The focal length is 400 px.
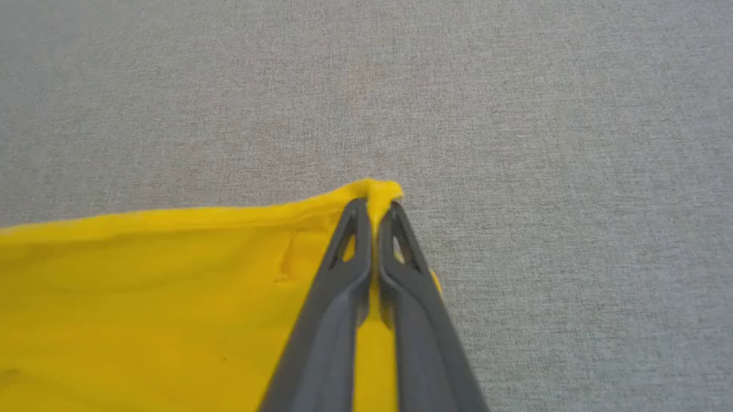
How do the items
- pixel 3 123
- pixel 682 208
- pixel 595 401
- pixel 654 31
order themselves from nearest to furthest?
pixel 595 401 → pixel 682 208 → pixel 654 31 → pixel 3 123

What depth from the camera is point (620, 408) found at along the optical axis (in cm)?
15.4

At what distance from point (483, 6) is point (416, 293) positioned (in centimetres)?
22.6

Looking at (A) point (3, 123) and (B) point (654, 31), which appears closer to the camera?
(B) point (654, 31)

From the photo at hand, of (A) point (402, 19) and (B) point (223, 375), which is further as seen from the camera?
(A) point (402, 19)

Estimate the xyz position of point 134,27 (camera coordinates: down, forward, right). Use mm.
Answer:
(-133, 286, -173)

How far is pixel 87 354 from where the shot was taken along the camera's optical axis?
178 millimetres

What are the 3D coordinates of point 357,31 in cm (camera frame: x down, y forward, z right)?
(-10.9, 24.5, -0.5)

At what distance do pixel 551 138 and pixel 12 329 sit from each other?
27.0 cm

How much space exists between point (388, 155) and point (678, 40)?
6.82 inches

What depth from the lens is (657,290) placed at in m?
0.166

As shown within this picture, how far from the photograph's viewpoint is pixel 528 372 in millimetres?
161

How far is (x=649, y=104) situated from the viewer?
0.199m

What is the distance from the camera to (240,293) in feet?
0.555

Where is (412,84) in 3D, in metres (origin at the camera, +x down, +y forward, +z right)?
(-0.068, 0.221, 0.026)

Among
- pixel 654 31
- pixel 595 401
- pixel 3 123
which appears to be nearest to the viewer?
pixel 595 401

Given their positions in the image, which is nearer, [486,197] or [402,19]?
[486,197]

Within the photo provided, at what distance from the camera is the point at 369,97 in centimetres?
22.1

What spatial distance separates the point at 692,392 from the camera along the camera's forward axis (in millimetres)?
153

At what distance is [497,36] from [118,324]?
9.63 inches

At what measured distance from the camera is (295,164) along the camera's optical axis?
210 mm

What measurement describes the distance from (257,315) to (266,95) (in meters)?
0.128

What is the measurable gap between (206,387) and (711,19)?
0.319 meters
